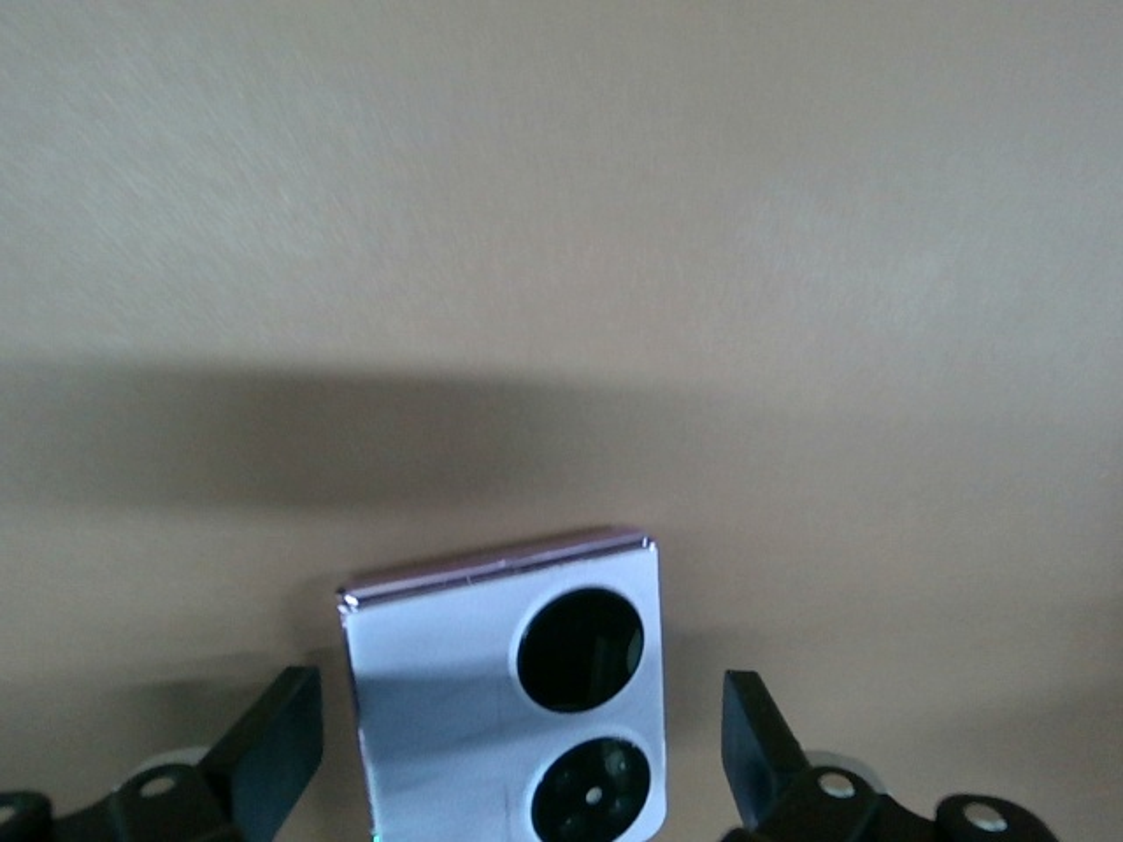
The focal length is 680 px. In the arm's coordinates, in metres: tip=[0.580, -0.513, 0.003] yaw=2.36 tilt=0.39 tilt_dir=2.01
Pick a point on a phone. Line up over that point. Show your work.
Phone: at (441, 685)
Spot straight below the gripper: (524, 685)
Error right in the picture: about -0.021 m
Error up in the picture: about 0.010 m
Picture right, in the arm's axes = (cos(yaw), sin(yaw)) = (cos(2.36), sin(2.36)) = (-0.710, 0.704)
Picture up, in the arm's axes = (-sin(yaw), cos(yaw)) = (-0.704, -0.710)
Move = error right * picture right + error up * picture up = -0.021 * (-0.710, 0.704) + 0.010 * (-0.704, -0.710) = (0.008, -0.022) m
Goal = tip + move = (0.580, -0.513) + (0.008, -0.022) = (0.588, -0.535) m
Length of the move = sqrt(0.008^2 + (-0.022)^2) = 0.023 m
Lined up to begin with (within 0.02 m)? 0.023 >= 0.02, so no
